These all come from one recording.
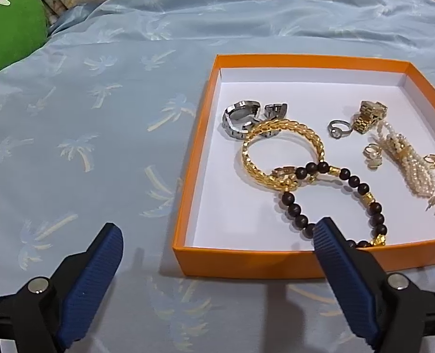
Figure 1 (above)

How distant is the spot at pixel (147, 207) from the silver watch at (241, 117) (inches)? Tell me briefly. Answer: It comes to 3.9 inches.
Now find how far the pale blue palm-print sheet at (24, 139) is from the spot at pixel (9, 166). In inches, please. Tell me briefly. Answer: Looks like 1.5 inches.
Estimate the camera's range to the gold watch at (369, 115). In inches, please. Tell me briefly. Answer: The gold watch at (369, 115) sits about 8.3 inches away.
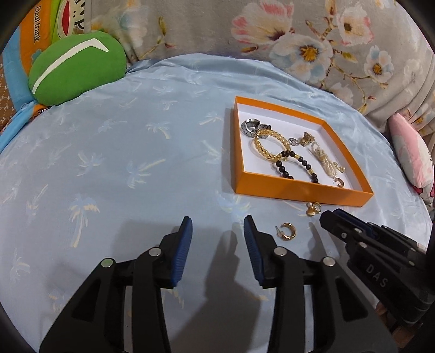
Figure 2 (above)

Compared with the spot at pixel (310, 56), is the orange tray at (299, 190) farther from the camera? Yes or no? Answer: No
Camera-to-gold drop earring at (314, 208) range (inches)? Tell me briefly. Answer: I'd say 6.6 inches.
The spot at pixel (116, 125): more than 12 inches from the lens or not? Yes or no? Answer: No
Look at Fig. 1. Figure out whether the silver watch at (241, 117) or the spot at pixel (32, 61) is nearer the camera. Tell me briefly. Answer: The silver watch at (241, 117), it seems.
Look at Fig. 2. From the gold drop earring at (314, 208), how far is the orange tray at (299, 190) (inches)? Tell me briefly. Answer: approx 1.3 inches
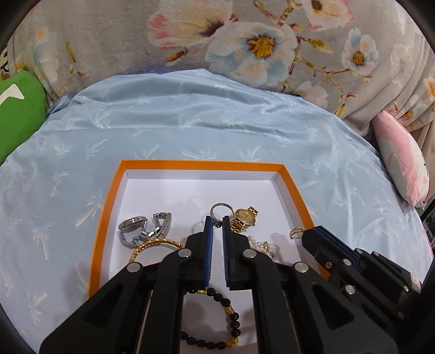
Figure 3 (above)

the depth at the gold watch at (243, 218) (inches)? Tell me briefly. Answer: Depth: 6.5 inches.
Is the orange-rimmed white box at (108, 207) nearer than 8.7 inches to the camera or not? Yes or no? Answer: Yes
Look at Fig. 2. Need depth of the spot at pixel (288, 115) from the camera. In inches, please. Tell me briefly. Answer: Roughly 12.0 inches.
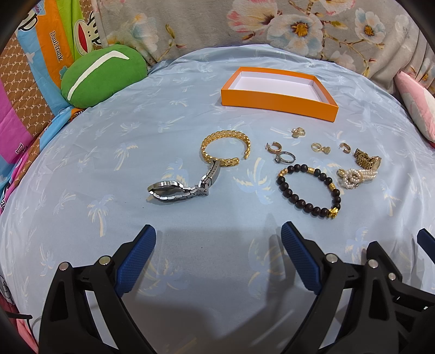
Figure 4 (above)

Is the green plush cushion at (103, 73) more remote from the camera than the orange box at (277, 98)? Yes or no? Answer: Yes
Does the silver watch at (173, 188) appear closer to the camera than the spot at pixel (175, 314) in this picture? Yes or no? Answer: No
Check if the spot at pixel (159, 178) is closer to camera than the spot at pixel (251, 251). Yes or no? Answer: No
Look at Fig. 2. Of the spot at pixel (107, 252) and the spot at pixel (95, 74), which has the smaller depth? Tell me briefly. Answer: The nearer one is the spot at pixel (107, 252).
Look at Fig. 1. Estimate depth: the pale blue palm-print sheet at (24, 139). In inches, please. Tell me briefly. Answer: It's roughly 9.8 inches from the lens.
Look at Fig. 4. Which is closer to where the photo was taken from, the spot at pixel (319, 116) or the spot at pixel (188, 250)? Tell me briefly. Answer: The spot at pixel (188, 250), I think.
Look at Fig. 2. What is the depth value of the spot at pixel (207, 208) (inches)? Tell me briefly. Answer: It's roughly 6.0 inches from the lens.
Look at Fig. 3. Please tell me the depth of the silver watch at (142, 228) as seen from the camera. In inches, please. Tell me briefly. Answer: The silver watch at (142, 228) sits about 5.6 inches away.
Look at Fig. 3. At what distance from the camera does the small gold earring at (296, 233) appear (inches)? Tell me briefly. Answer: 5.6 inches, roughly.
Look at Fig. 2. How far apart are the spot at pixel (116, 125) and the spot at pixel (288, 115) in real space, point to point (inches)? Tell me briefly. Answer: Straight line: 12.6 inches.
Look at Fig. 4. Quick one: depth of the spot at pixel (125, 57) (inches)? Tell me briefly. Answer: Roughly 17.5 inches.
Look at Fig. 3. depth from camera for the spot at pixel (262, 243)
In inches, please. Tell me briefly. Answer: That's 6.4 inches.
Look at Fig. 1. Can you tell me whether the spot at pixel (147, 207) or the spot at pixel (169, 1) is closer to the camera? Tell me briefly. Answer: Should be the spot at pixel (147, 207).
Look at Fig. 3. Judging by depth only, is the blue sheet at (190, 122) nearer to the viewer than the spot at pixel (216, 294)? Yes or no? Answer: No
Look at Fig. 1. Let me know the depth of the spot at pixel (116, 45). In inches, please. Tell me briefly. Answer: 14.8 inches from the camera.
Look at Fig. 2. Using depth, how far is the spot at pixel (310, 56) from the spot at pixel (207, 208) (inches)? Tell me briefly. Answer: Approximately 22.6 inches.
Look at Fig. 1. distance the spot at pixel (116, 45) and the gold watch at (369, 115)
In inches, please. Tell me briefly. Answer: Roughly 13.5 inches in a straight line.
